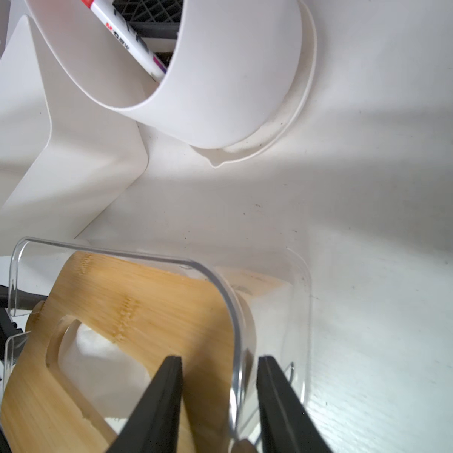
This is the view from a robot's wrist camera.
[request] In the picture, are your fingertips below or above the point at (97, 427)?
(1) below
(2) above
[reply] 2
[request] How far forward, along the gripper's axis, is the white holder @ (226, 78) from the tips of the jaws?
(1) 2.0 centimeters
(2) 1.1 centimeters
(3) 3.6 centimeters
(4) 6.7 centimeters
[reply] 4
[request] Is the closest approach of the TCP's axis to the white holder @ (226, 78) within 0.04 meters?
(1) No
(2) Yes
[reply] 1
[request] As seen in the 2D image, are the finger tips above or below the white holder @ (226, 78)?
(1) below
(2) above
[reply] 1
